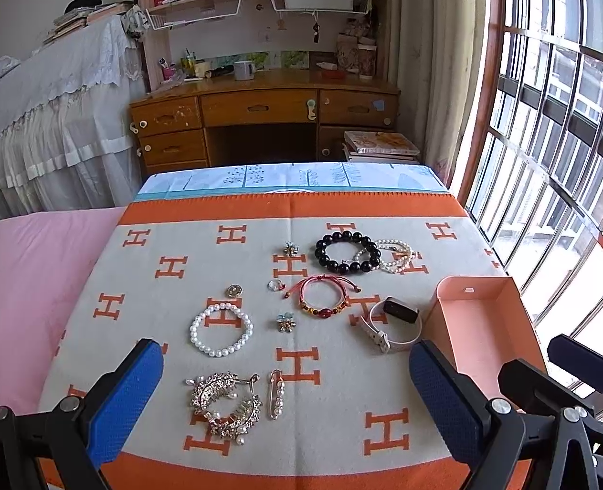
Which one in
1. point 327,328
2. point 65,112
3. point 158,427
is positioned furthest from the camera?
point 65,112

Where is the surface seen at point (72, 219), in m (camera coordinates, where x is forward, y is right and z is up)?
(0.715, -0.716, 0.092)

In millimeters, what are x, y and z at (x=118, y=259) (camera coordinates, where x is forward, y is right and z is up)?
(412, -297, -21)

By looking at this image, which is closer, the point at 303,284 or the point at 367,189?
the point at 303,284

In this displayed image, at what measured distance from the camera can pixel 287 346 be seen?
312 millimetres

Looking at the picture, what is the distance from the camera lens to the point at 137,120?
1.109 meters

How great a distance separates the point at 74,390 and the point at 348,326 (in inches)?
13.78

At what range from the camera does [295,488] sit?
0.196m

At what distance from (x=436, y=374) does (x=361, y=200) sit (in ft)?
1.518

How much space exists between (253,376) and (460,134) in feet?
2.680

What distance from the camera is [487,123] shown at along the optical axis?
841 mm

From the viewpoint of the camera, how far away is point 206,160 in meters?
1.279

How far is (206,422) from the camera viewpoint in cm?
24.3

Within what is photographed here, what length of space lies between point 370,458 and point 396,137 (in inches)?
42.73

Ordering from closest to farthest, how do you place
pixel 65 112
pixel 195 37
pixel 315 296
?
pixel 315 296
pixel 65 112
pixel 195 37

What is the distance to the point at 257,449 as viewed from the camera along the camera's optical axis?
0.738 feet

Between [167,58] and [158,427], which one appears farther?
[167,58]

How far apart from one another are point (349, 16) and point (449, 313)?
1622 millimetres

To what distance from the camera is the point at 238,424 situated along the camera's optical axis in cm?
24.3

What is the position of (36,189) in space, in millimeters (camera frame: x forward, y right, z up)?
(1116, -1464, 341)

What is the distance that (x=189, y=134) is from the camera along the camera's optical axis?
118.6 centimetres

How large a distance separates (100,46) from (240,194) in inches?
49.26

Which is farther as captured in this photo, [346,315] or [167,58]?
[167,58]
